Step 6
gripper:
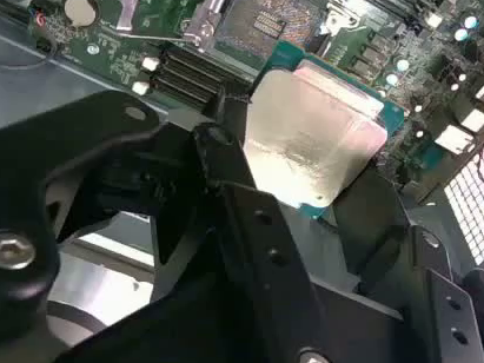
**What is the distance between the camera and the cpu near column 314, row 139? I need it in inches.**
5.6

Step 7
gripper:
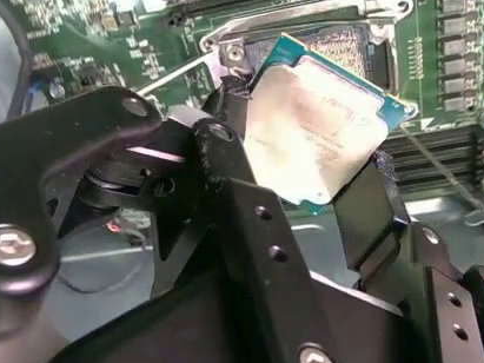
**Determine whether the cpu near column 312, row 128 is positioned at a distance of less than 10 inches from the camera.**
yes

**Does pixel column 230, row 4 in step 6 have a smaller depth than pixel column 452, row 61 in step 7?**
no

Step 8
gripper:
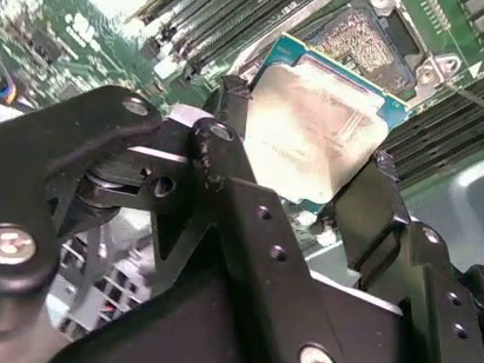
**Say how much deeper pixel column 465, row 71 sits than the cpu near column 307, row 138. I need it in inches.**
3.2

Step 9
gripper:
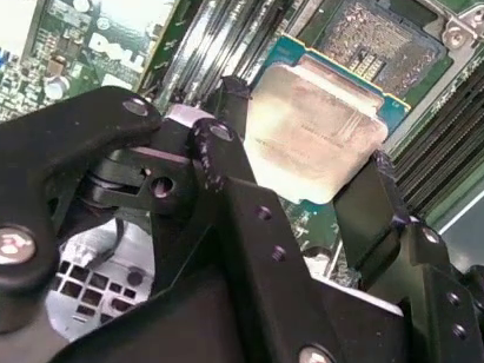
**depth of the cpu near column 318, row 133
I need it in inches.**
5.5

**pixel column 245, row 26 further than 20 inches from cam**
no

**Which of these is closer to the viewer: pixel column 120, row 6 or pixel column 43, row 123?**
pixel column 43, row 123

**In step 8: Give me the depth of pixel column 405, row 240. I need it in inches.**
4.5

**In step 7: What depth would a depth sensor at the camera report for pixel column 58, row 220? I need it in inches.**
3.5

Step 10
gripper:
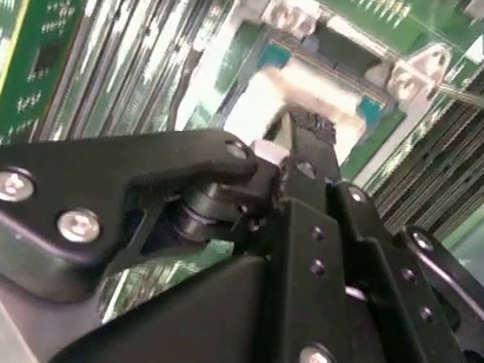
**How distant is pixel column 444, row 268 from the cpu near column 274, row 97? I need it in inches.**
3.0

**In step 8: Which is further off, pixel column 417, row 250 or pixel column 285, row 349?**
pixel column 417, row 250

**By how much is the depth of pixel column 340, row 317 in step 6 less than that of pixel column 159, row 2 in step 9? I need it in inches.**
4.6

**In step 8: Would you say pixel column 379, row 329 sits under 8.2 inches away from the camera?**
yes

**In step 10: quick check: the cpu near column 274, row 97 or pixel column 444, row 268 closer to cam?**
pixel column 444, row 268

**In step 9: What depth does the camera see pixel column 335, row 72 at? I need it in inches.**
5.3

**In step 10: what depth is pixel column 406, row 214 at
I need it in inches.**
7.3

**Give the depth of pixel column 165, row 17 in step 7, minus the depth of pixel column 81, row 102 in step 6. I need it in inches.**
4.4

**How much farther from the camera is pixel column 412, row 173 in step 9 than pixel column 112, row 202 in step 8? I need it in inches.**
5.4

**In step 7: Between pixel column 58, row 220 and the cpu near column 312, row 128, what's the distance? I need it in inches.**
3.1

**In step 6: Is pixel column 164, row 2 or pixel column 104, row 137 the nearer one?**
pixel column 104, row 137

